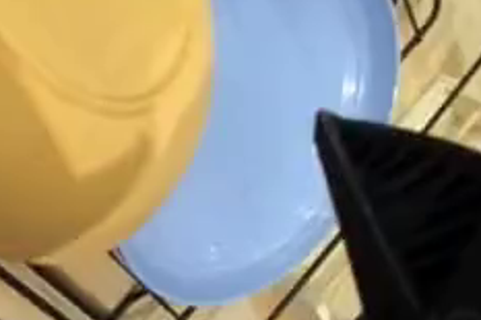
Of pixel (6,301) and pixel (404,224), pixel (6,301) is lower.
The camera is 26.6 cm above the tabletop.
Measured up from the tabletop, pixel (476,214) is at 21.0 cm.
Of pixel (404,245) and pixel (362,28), pixel (404,245) is higher.
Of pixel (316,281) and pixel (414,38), pixel (316,281) is higher.
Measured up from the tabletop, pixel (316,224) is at 5.0 cm.
